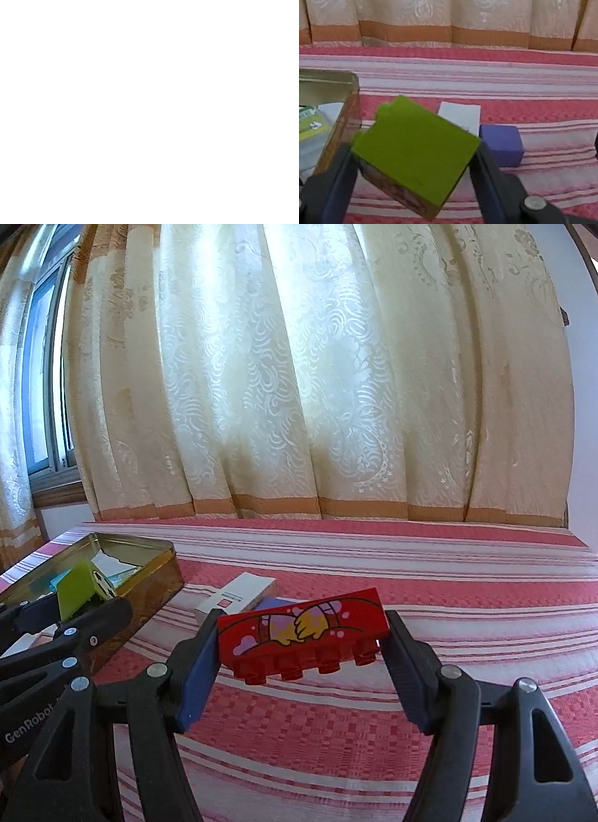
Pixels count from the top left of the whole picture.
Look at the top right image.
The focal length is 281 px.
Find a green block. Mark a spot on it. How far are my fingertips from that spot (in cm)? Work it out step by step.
Where the fingertips would meet: pixel (412, 152), depth ≈ 13.1 cm
Green block: pixel (416, 155), depth ≈ 9.6 cm
Forward = object depth - fingertip depth = 9.6 - 13.1 = -3.5 cm
Right of the fingertips ≈ 0.2 cm
Down from the fingertips ≈ -0.8 cm
Straight-line distance = √(forward² + right² + down²) = √((-3.5)² + 0.2² + (-0.8)²) = 3.6 cm
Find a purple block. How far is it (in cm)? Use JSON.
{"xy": [501, 144], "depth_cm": 23.2}
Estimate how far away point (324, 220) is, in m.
0.072
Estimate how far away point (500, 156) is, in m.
0.227
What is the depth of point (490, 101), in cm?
33.2
